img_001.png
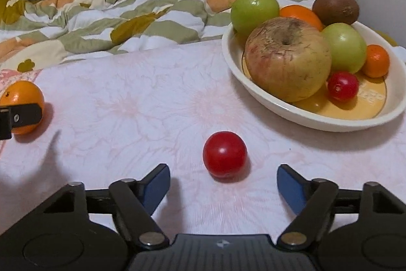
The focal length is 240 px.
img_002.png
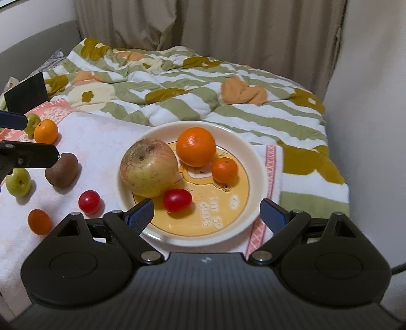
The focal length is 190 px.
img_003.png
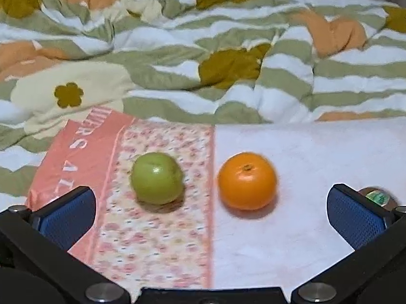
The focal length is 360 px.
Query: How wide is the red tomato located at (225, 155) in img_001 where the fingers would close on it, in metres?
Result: ~0.031m.
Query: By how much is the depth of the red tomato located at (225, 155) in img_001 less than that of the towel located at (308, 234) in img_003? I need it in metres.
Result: 0.167m.
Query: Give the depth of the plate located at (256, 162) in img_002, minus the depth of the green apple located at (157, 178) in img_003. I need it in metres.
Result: -0.072m.
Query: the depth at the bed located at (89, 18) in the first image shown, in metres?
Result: ~0.716m.
